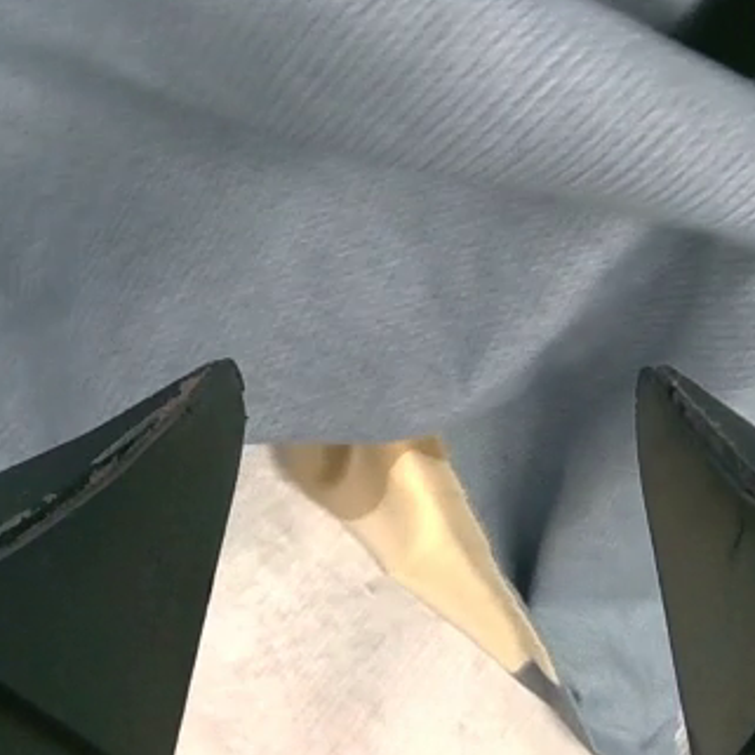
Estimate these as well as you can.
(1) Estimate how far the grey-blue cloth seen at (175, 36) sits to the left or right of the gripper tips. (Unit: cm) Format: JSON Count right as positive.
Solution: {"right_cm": -5}
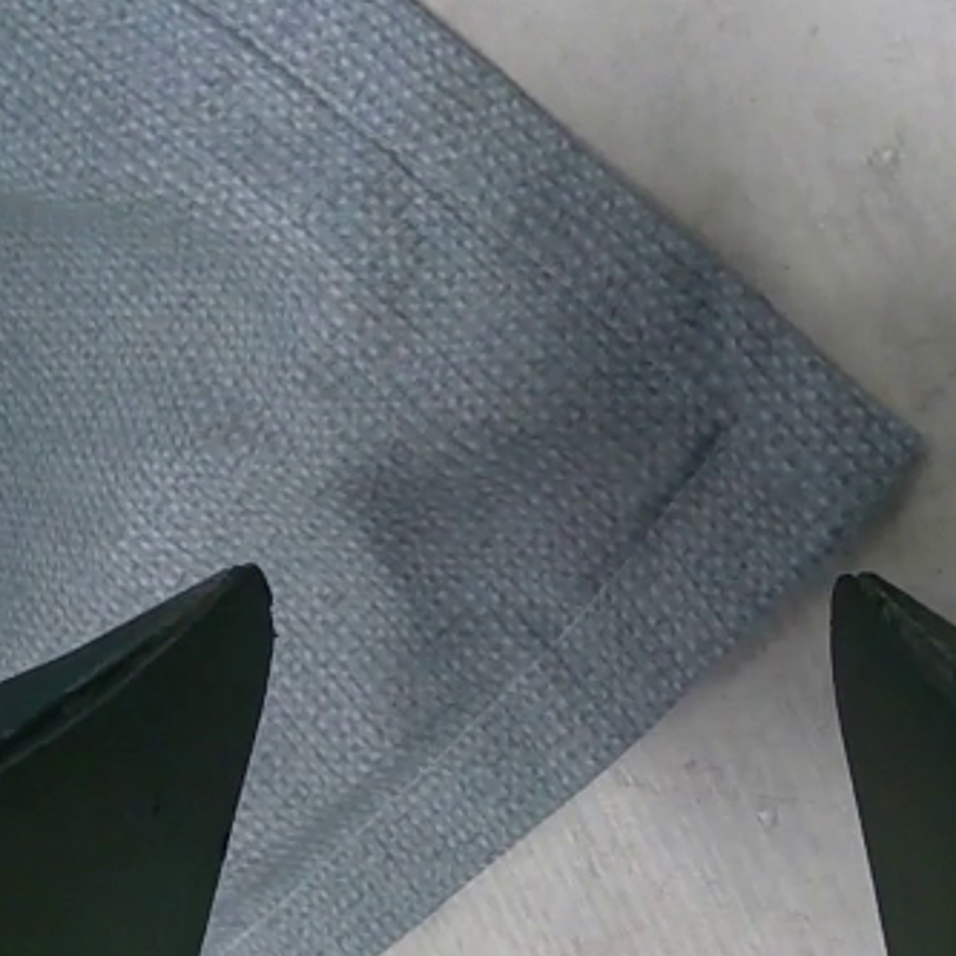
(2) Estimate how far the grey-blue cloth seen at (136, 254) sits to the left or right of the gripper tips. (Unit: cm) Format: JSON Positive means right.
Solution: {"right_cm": -7}
